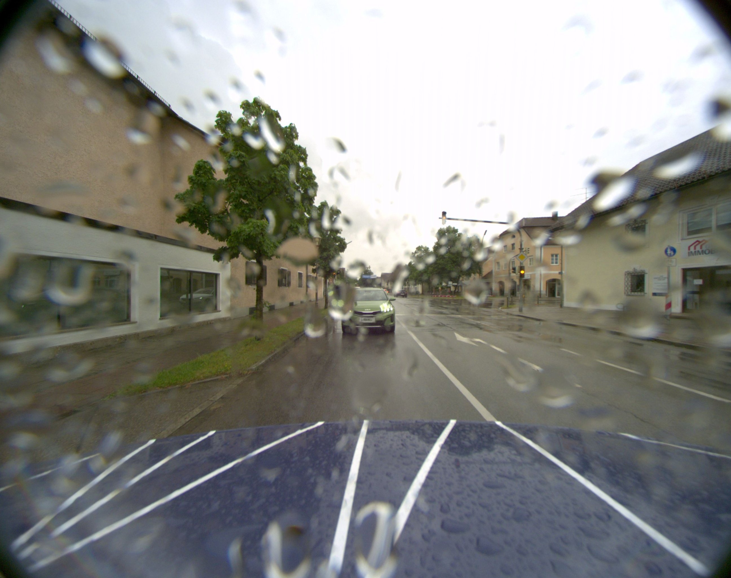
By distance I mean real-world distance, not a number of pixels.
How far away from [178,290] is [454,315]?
13.9 m

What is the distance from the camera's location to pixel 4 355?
454cm

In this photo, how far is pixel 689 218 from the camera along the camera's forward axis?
12297 millimetres

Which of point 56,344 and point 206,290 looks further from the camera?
point 206,290

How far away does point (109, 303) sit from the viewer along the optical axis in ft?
29.9

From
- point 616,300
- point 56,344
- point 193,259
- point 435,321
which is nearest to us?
point 56,344

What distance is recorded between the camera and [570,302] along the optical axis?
1927 cm

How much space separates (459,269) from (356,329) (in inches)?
1757

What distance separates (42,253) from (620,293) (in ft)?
78.2

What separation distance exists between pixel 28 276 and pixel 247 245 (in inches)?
268

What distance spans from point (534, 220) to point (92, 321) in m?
52.3

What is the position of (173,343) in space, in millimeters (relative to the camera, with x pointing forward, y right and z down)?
(7350, -5532, 1473)

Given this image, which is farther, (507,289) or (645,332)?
(507,289)

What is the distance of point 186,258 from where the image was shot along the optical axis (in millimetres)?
8815

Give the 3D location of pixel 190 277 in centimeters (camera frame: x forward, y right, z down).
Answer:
(917, -632, -51)

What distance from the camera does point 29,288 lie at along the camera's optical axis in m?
7.04

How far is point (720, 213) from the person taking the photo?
11305mm

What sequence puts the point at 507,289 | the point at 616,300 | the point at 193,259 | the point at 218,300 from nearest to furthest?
the point at 193,259, the point at 218,300, the point at 616,300, the point at 507,289

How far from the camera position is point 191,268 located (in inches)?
357

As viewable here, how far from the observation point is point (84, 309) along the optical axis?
8366mm

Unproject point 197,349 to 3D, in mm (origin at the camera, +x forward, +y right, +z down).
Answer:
(6861, -4535, 1533)

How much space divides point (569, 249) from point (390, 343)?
19409 millimetres

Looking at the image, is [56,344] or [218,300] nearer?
[56,344]
